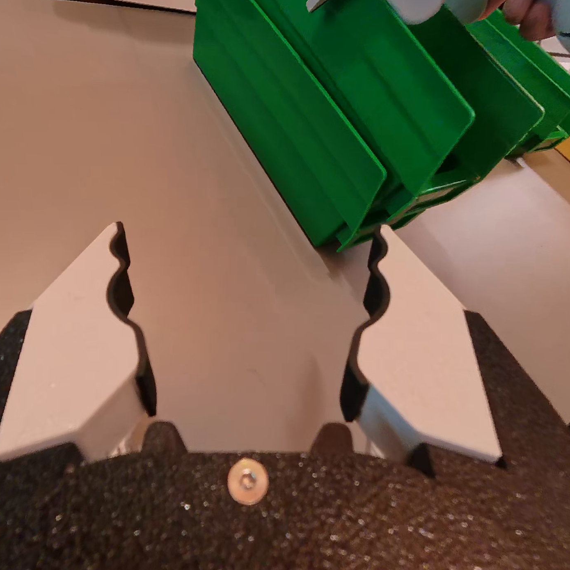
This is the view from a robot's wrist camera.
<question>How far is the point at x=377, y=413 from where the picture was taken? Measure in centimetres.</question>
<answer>Roughly 7.2 cm.</answer>
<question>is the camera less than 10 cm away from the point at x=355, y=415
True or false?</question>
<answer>true</answer>
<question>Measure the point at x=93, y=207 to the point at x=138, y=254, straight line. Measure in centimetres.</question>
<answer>Around 4.9 cm.</answer>
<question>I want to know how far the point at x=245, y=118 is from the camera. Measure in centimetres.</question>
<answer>That's 30.4 cm.</answer>
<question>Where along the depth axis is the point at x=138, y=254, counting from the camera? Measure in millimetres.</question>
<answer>I'd say 224 mm.</answer>
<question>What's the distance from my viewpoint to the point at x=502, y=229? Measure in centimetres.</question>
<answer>The point at x=502, y=229 sits about 44.0 cm away.</answer>
